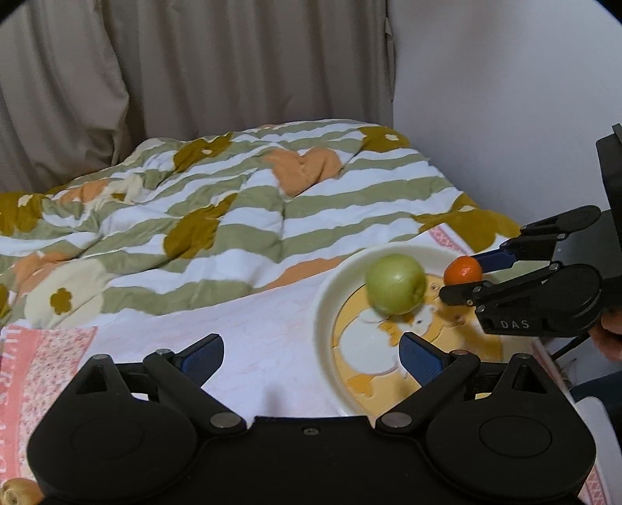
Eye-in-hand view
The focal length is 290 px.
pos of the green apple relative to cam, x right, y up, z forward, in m (0.071, -0.010, 0.234)
